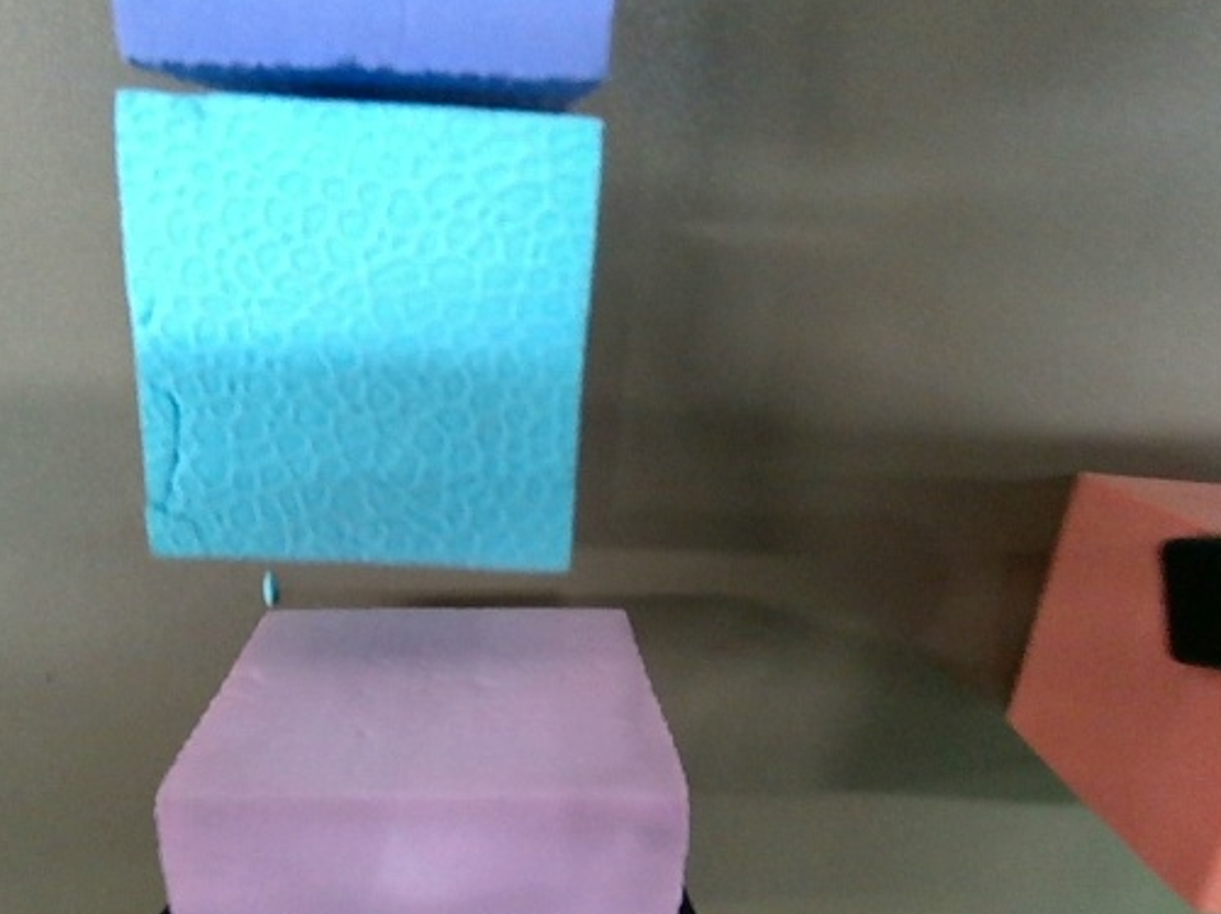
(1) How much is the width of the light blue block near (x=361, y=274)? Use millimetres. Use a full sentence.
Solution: The estimated width of the light blue block near (x=361, y=274) is 58 millimetres.
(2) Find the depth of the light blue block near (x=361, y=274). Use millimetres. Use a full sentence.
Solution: The distance between the lens and the light blue block near (x=361, y=274) is 119 millimetres.
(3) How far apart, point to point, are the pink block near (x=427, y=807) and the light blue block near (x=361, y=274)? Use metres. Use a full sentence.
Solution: The vector from the pink block near (x=427, y=807) to the light blue block near (x=361, y=274) has a length of 0.066 metres.
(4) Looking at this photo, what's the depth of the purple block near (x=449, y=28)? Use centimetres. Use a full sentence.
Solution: The camera is separated from the purple block near (x=449, y=28) by 11.1 centimetres.
